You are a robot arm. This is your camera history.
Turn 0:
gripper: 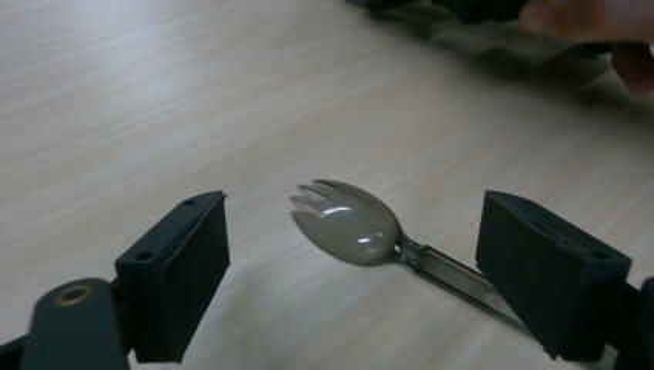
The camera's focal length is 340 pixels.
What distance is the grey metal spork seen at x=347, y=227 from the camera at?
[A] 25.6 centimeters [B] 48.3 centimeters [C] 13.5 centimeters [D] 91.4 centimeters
C
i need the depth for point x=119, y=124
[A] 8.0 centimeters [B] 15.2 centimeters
B
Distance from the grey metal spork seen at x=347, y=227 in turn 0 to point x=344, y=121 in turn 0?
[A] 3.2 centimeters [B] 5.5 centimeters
B
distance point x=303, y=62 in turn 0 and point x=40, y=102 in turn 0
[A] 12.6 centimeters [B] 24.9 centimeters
A
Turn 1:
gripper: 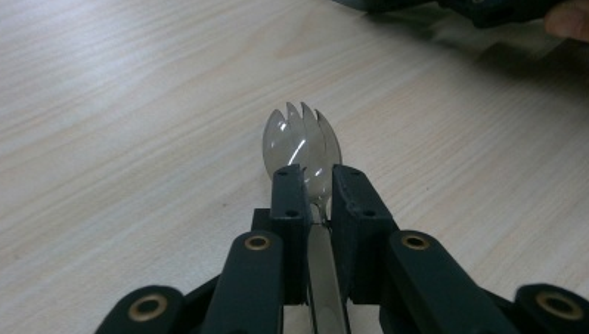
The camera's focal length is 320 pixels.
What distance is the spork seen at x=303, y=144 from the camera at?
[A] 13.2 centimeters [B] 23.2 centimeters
A
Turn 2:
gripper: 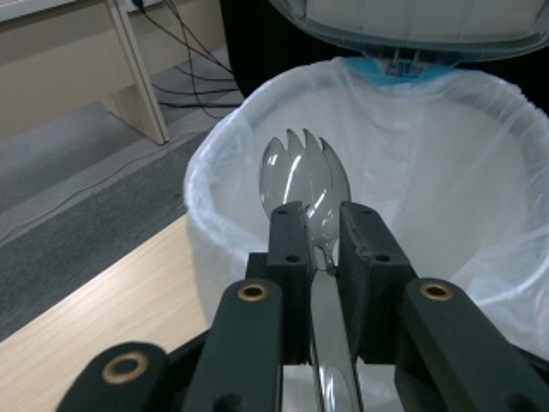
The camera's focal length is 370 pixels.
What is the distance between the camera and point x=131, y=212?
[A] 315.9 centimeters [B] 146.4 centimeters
B
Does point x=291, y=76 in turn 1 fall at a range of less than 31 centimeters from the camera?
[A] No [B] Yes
B
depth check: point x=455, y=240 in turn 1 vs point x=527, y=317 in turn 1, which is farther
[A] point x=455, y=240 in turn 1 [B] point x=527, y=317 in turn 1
A
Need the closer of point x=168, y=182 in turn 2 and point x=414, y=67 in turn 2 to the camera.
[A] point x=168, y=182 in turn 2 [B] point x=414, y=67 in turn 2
B
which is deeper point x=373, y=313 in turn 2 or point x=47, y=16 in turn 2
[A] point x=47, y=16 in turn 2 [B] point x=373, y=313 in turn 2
A
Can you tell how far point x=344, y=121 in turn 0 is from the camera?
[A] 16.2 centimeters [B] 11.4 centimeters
A
